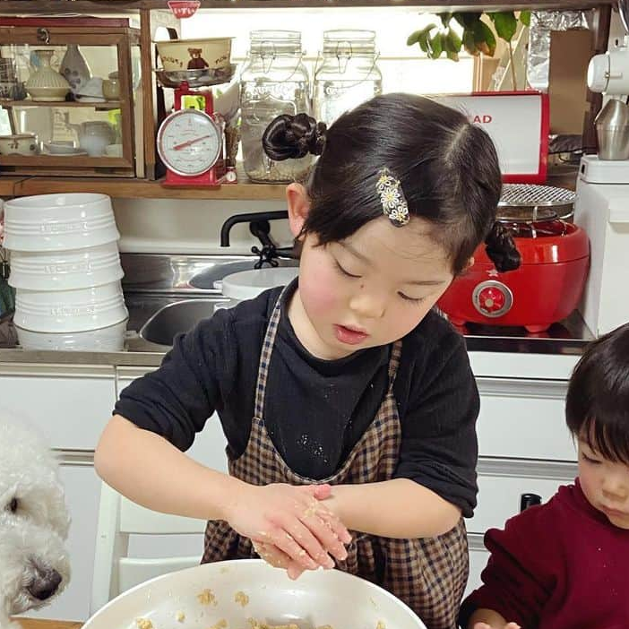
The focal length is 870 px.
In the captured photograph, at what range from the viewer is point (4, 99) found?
219 cm

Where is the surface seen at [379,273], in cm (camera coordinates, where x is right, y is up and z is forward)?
(6, 4, 76)

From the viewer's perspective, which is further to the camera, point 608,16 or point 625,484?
point 608,16

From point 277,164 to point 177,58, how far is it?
354mm

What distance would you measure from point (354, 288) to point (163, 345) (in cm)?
127

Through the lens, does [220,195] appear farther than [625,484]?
Yes

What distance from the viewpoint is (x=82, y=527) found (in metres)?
1.99

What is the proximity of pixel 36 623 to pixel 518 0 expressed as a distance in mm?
1745

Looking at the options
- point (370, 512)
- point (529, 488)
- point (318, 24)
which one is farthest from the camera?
point (318, 24)

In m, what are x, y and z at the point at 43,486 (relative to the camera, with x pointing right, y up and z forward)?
(-0.31, -0.20, 0.96)

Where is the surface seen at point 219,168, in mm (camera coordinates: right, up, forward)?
(-244, 373, 2235)

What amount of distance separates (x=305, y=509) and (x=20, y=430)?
414 mm

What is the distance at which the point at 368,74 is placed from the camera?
2217 mm

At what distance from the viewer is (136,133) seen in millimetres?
2223

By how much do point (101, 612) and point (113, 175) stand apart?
164 centimetres

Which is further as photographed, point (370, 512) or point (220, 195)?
point (220, 195)

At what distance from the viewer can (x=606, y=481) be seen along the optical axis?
94 cm

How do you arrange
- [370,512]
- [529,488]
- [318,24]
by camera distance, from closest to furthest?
[370,512] < [529,488] < [318,24]

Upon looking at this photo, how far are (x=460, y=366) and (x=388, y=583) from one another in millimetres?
286

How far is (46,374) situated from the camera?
1.94 metres

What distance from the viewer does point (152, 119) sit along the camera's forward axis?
2.21 meters

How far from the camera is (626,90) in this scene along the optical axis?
1.95 metres

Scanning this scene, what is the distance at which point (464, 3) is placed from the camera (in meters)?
2.06
